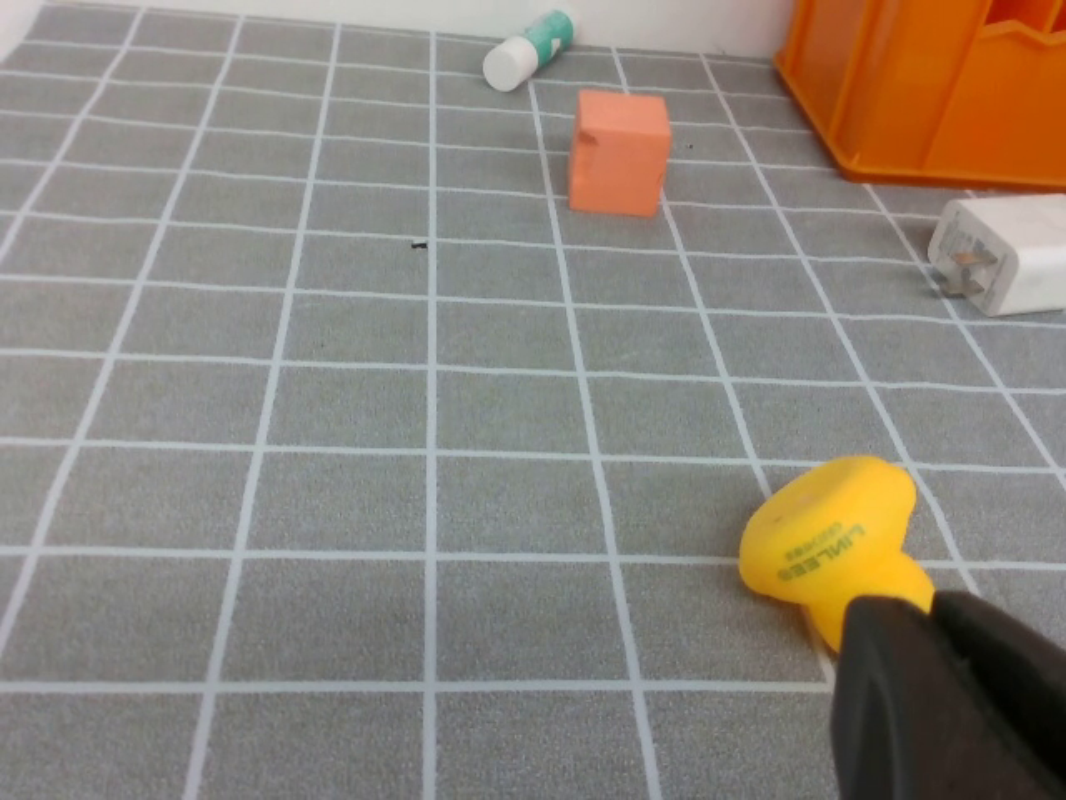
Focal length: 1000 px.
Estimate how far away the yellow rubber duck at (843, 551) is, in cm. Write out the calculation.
True span: about 4.0 cm
Edge pixels: (753, 591), (907, 524)
Span in pixels = sqrt((907 - 753)^2 + (591 - 524)^2) = 168 px
Distance = focal length * true span / span in pixels = 1000 * 4.0 / 168 = 23.8 cm
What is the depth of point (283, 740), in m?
0.219
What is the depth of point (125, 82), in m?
0.465
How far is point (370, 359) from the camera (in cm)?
32.5
